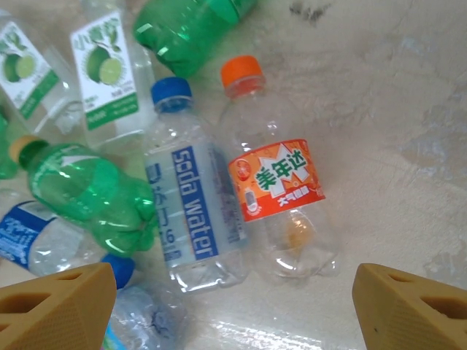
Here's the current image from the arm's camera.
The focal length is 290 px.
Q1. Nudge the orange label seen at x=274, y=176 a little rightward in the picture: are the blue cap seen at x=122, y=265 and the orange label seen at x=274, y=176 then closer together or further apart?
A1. further apart

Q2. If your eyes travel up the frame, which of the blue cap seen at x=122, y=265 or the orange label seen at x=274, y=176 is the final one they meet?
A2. the orange label

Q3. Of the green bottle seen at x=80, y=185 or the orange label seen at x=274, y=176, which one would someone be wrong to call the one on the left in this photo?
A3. the orange label

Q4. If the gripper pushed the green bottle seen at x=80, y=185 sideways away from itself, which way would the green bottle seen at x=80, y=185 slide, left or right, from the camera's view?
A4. left

